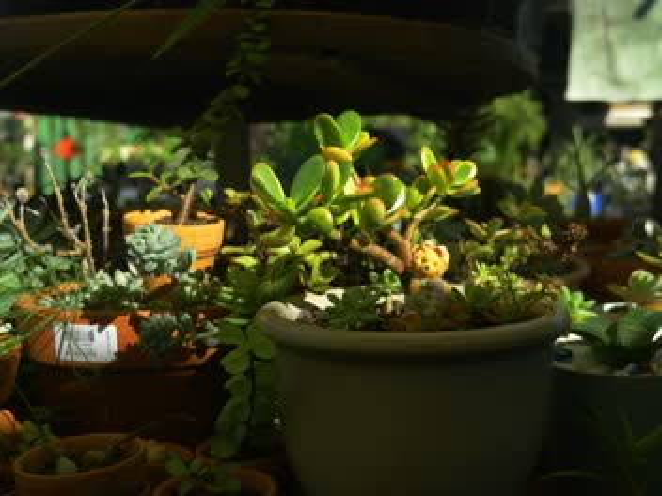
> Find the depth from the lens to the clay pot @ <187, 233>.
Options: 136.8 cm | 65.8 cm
136.8 cm
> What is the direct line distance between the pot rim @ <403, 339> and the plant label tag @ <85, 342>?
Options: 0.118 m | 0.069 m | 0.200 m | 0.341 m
0.341 m
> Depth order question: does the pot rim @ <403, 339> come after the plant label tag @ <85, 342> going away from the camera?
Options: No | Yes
No
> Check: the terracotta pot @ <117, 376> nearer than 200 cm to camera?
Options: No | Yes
Yes
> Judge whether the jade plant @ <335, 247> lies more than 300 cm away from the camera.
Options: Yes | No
No
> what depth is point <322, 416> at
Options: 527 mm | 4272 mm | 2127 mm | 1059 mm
1059 mm
